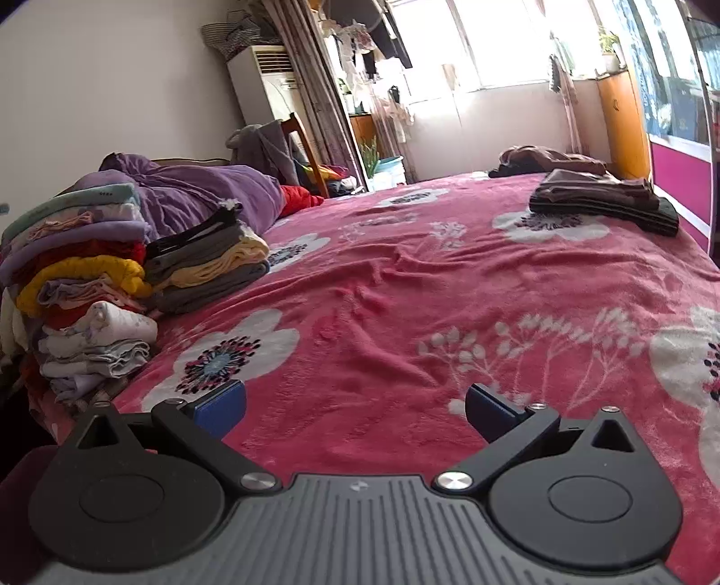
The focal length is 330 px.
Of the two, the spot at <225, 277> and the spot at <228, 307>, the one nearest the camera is the spot at <228, 307>.
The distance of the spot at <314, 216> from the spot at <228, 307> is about six hundred forty-six millimetres.
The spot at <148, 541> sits thirty-five millimetres from the camera.
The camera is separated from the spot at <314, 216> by one thousand one hundred eleven millimetres.
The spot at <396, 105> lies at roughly three thousand fifty-three millimetres from the camera.
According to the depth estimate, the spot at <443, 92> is two thousand nine hundred thirteen millimetres from the camera.
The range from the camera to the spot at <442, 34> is two thousand five hundred sixty millimetres.
